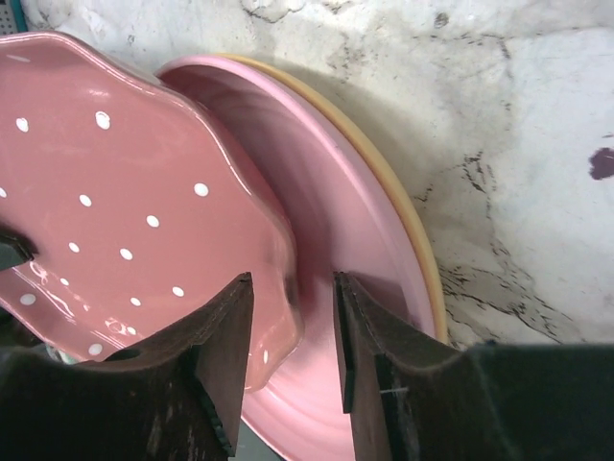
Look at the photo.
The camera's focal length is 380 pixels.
1. Could you estimate how far the surface at [207, 250] is from the camera? Tell me briefly.
The surface at [207, 250] sits about 6.5 inches away.
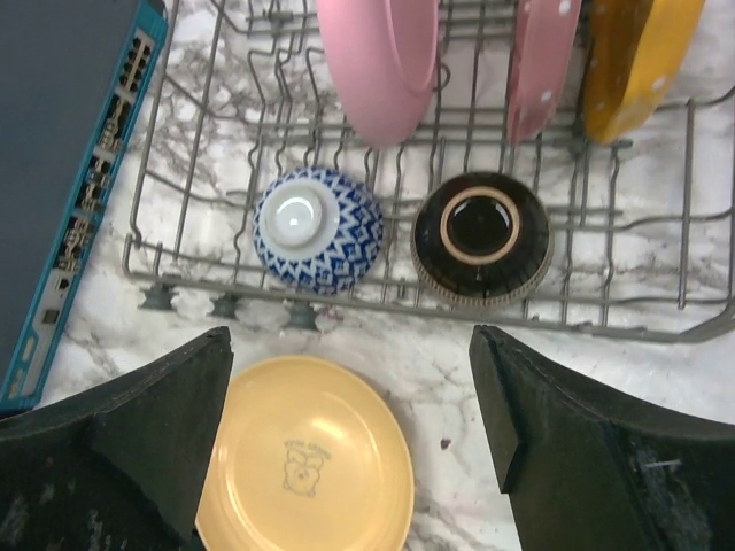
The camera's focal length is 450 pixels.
2. Could you estimate how far the surface at [183, 266] is from the camera? Tell me briefly.
The surface at [183, 266] sits about 17.8 inches away.
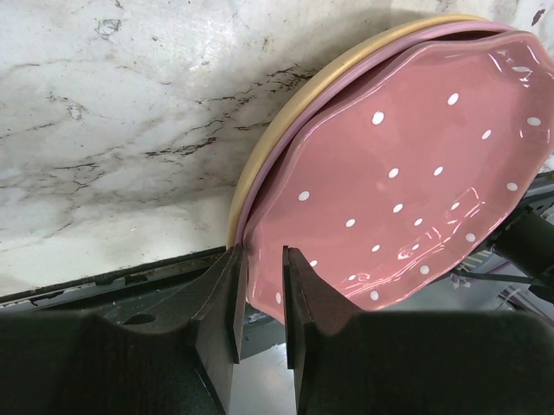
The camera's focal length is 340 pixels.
3. Could you estimate how far the surface at [479, 93] is from the camera? Tell me briefly.
The surface at [479, 93] sits about 6.6 inches away.
